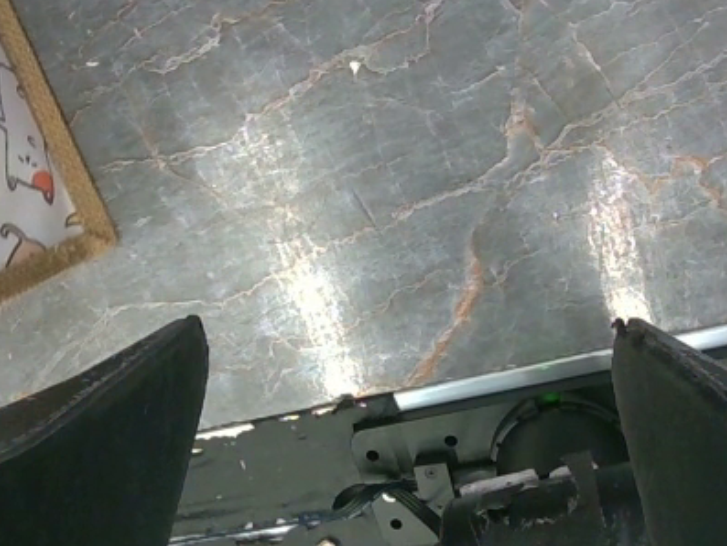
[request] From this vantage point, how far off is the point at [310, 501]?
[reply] 14.9 in
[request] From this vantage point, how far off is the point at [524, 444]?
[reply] 12.0 in
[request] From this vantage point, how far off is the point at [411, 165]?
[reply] 12.5 in
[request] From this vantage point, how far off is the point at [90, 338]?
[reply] 14.9 in
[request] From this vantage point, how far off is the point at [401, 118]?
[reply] 12.2 in
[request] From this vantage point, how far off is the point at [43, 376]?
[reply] 15.4 in
